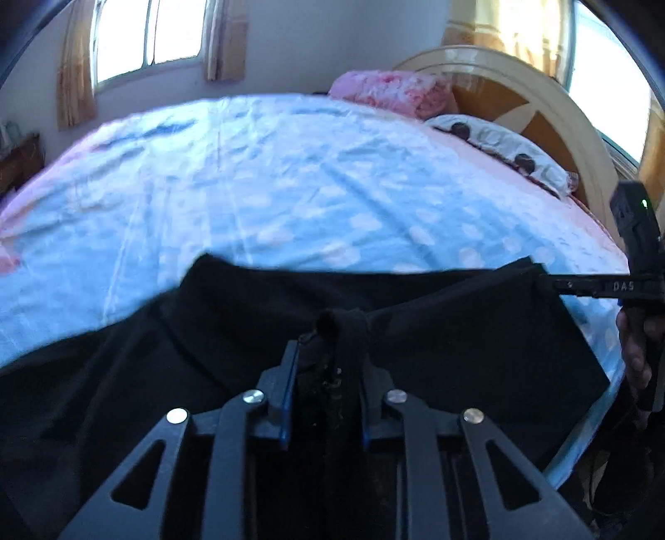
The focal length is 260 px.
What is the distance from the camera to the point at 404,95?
0.87 m

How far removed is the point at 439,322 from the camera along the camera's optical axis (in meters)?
0.15

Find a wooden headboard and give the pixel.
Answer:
(540,107)

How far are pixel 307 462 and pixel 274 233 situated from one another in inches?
7.24

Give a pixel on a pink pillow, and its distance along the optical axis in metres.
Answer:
[391, 92], 0.899 metres

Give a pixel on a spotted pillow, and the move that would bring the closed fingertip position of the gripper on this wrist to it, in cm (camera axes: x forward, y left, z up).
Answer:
(507, 154), offset (47.8, -61.5, 47.2)

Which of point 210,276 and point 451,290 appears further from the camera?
point 451,290

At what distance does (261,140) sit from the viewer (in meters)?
0.40

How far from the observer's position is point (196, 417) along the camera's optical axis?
6.5 cm

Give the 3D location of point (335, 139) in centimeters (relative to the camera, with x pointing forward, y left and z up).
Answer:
(43.2, -2.0, 27.7)

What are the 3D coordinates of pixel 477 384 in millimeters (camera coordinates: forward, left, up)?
(126, -92, -61)

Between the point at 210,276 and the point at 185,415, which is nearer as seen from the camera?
the point at 185,415

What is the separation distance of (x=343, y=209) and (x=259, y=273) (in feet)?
0.45

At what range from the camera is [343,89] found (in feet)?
3.38

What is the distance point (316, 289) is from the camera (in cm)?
16.1

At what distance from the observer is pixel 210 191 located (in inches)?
10.50

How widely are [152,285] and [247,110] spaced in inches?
29.37

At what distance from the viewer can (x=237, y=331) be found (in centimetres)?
12.7

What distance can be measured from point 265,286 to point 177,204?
18.1 centimetres

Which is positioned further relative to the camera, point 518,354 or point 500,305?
point 500,305
